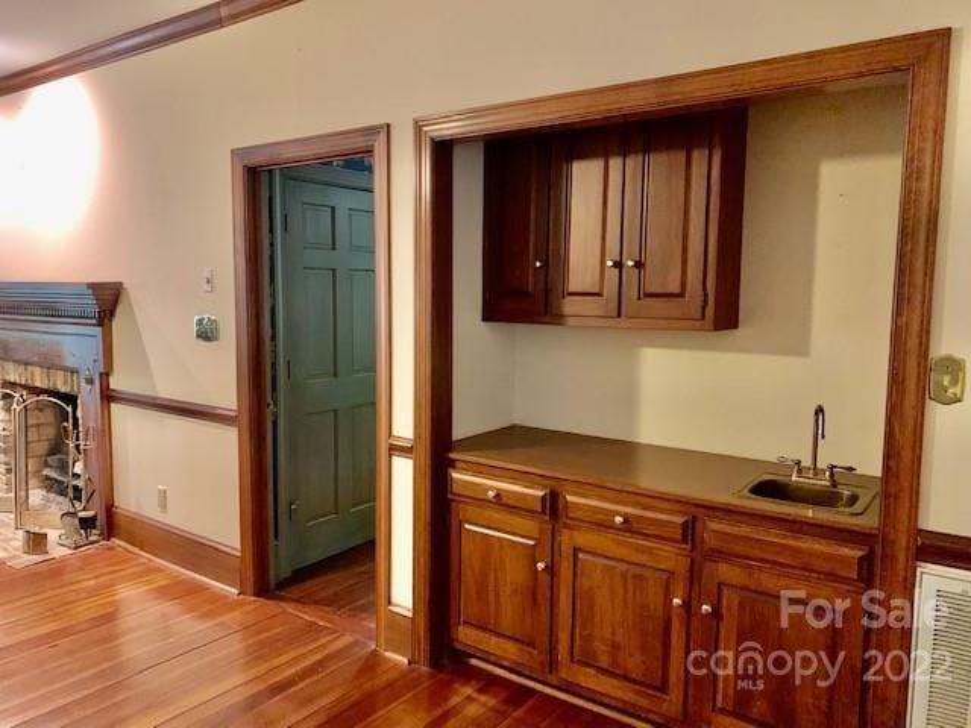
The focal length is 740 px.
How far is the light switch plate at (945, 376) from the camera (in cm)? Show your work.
Edge pixels: (947, 353), (947, 405)
Actual span: about 12.7 cm
Span in the image = 405 - 353 = 52 px
Distance from the camera = focal length * actual span / span in the image = 740 * 12.7 / 52 = 180.7 cm
